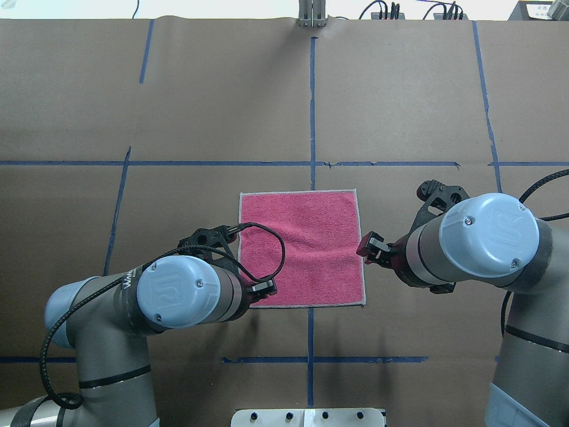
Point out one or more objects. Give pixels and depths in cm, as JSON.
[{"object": "grey aluminium post", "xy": [312, 13], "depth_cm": 98.9}]
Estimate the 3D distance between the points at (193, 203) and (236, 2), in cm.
68.0
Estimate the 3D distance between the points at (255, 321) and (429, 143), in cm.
53.2
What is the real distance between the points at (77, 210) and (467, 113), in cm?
87.2
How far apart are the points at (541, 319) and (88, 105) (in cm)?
98.4
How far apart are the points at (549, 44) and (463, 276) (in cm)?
87.5
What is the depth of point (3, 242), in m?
0.827
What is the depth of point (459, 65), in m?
0.991
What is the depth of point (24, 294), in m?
0.792
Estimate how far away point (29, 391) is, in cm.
73.1
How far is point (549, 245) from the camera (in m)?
0.392
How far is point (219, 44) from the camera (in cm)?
101.6
